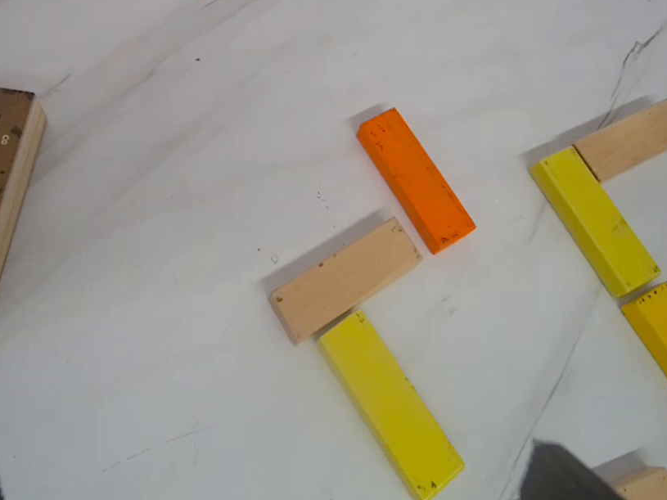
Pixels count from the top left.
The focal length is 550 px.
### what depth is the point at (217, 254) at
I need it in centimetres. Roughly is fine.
32 centimetres

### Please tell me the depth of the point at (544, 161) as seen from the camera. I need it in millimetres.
373 millimetres

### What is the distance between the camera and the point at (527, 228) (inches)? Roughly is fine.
15 inches

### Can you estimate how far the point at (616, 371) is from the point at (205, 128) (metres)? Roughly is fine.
0.28 metres

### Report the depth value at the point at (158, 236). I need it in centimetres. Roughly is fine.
32 centimetres

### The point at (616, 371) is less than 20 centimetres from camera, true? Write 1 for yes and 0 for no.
0

